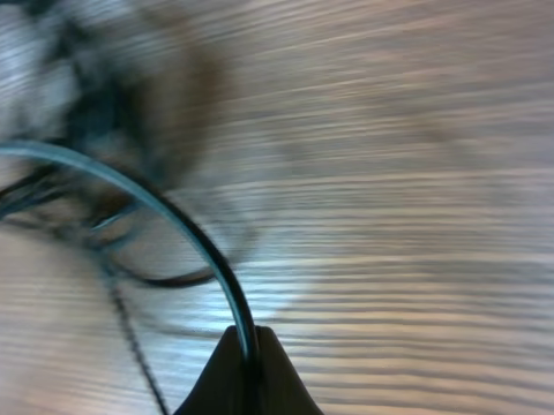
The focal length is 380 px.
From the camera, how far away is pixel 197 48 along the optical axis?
140mm

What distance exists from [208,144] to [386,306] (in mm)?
96

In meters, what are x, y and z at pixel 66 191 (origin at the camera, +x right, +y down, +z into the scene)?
(-0.108, -0.008, 0.184)

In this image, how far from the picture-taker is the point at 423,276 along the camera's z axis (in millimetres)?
143

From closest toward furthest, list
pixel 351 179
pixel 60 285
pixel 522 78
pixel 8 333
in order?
1. pixel 522 78
2. pixel 351 179
3. pixel 60 285
4. pixel 8 333

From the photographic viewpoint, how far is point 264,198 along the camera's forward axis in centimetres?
15.2

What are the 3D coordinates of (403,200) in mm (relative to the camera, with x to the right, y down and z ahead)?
(44, -3, 136)

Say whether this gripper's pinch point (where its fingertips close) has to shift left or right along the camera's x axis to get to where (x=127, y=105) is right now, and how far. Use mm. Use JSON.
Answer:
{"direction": "left", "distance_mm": 58}

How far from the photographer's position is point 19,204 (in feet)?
0.651

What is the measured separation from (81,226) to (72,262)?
0.026 metres

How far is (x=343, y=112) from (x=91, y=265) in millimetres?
154

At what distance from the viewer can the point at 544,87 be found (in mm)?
113

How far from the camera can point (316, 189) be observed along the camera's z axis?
144mm

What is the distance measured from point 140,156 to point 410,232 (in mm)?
116

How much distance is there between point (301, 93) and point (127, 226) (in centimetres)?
10.6

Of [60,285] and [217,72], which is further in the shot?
[60,285]

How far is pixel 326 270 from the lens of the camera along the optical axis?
154 millimetres

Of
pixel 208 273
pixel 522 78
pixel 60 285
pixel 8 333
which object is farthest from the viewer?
pixel 8 333

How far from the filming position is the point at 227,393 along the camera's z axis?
0.061m

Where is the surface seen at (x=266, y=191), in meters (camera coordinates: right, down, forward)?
(-0.005, -0.006, 0.151)

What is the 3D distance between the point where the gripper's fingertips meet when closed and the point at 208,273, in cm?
8.3

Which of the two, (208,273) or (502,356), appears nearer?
(502,356)

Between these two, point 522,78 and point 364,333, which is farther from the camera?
point 364,333

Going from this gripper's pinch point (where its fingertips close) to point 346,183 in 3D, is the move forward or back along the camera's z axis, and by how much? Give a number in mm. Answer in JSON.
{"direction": "forward", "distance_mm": 45}

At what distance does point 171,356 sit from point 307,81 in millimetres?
159

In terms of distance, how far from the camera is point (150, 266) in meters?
0.183

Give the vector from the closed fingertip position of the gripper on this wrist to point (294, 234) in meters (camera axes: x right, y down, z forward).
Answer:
(0.014, -0.024, 0.058)
